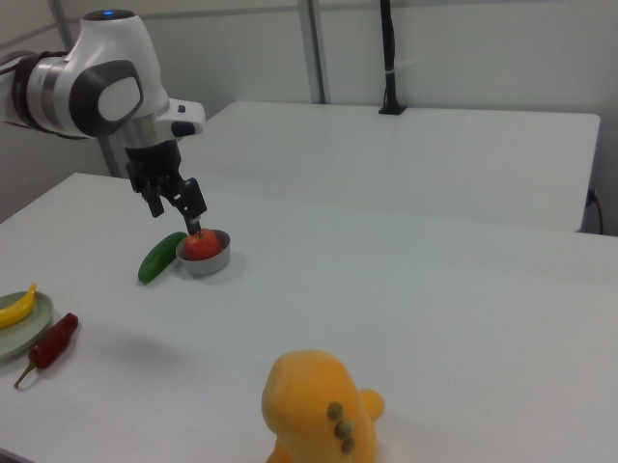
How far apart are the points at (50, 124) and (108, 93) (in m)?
0.090
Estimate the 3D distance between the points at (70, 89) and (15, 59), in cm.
12.1
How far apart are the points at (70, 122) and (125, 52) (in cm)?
11.7
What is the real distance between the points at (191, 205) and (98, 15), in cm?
29.1
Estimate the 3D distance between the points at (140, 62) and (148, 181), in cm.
20.6
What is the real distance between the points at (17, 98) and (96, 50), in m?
0.117
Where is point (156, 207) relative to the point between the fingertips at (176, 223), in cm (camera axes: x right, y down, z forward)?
-3.6, -2.6, 1.4
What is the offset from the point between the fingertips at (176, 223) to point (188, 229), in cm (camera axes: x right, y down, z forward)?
2.9, 1.0, -4.0
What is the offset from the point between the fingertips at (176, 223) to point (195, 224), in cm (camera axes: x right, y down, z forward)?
4.1, 0.2, -4.4
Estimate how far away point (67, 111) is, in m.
0.706
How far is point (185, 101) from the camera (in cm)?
87.3
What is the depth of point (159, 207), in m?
0.996
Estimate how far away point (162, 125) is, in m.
0.828
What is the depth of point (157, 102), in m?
0.818
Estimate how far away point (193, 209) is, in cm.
89.6
